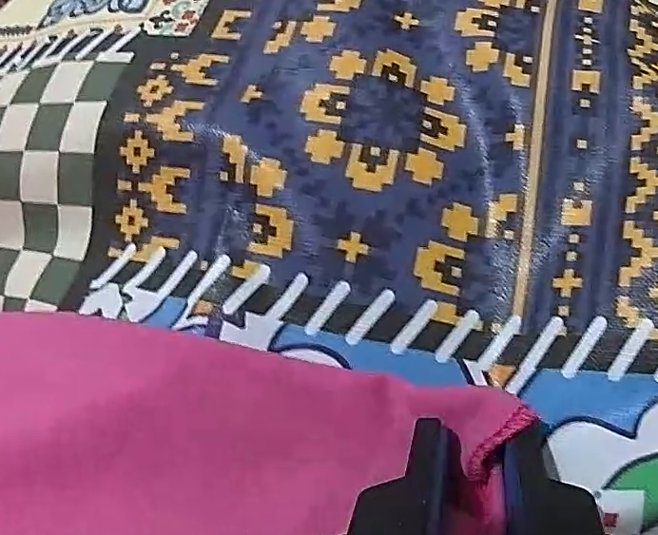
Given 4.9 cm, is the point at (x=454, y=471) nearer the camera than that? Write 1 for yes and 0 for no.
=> 0
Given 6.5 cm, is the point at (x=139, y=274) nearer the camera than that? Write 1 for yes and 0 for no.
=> 0
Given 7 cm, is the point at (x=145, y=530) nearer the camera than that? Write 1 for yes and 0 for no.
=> 0
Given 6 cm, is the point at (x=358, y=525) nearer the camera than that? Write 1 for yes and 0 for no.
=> 0
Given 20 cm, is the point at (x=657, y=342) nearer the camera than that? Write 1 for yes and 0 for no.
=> 1
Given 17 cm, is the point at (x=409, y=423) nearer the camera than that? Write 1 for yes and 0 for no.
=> 1
